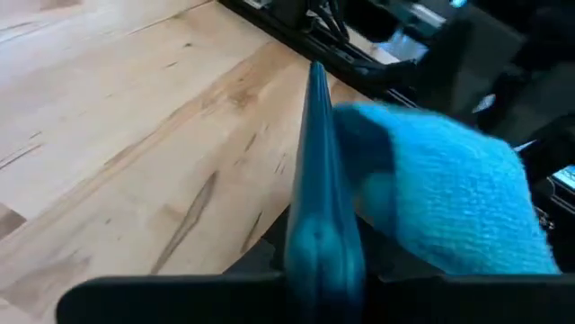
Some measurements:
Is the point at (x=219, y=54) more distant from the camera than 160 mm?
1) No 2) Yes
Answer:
2)
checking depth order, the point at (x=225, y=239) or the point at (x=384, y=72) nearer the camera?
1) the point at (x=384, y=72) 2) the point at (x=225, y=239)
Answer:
2)
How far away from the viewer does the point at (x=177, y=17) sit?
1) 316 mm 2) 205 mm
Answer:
1)
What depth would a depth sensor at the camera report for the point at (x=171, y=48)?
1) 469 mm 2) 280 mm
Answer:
2)
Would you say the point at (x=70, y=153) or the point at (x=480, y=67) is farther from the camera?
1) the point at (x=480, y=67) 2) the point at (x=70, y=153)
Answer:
2)
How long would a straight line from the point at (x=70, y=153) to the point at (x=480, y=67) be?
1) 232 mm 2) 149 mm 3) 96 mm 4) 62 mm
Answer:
1)
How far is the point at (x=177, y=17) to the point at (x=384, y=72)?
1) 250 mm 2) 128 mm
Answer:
1)
